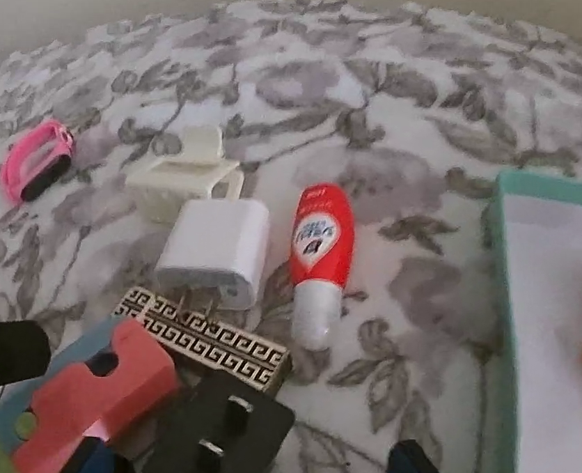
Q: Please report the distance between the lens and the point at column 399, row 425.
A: about 14.1 centimeters
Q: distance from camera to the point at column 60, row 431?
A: about 11.6 centimeters
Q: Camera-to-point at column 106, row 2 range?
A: about 49.7 centimeters
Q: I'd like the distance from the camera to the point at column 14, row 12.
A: about 53.1 centimeters
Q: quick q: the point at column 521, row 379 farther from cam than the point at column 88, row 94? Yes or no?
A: no
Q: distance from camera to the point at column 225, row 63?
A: about 33.6 centimeters
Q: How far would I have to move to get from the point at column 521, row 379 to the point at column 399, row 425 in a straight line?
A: about 5.2 centimeters
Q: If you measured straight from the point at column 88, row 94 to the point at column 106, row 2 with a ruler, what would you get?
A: about 25.0 centimeters
